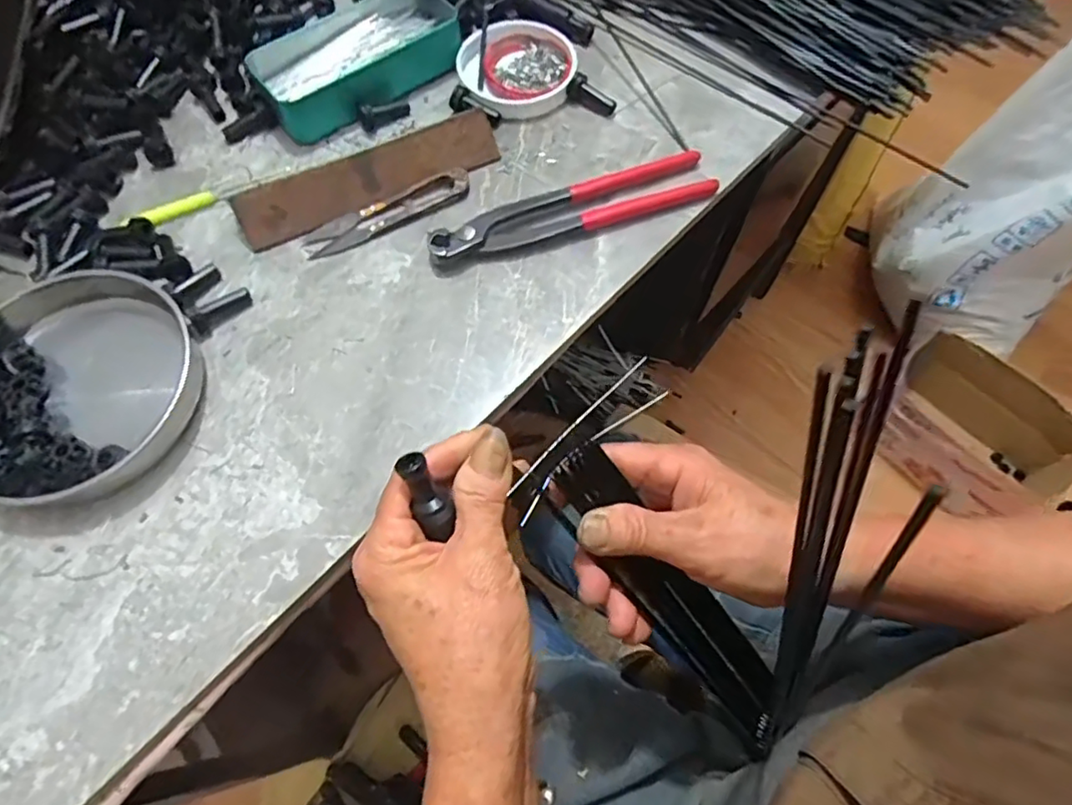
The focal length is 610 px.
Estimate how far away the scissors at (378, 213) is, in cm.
40.8
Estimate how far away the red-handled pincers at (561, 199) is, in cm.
40.1
